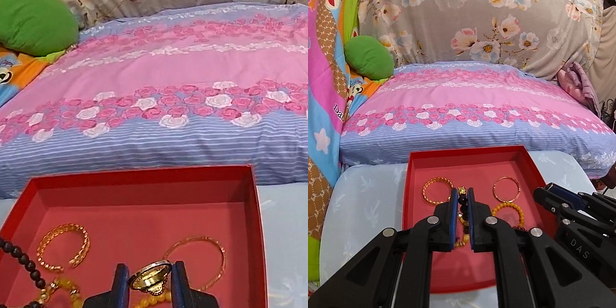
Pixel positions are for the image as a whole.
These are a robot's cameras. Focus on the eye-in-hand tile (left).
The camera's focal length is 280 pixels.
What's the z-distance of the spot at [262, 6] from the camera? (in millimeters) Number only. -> 837
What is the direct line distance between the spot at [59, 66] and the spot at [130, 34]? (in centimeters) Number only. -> 24.1
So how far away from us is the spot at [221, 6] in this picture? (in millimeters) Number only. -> 884
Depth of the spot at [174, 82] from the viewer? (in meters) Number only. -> 0.463
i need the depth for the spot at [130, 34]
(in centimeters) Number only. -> 80.8
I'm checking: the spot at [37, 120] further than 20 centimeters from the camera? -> yes
